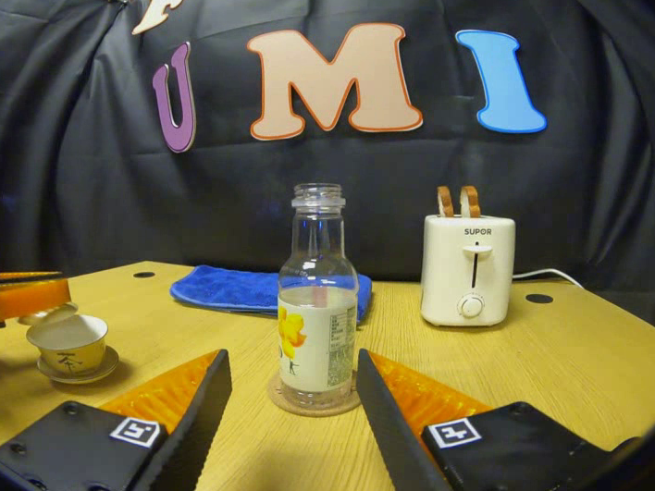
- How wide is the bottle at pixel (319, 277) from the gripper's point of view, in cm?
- 5 centimetres
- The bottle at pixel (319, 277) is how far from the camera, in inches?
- 7 inches
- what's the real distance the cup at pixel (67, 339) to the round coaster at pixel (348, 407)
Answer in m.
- 0.25 metres
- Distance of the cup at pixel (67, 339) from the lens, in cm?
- 18 centimetres
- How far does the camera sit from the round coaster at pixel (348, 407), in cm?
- 19 centimetres
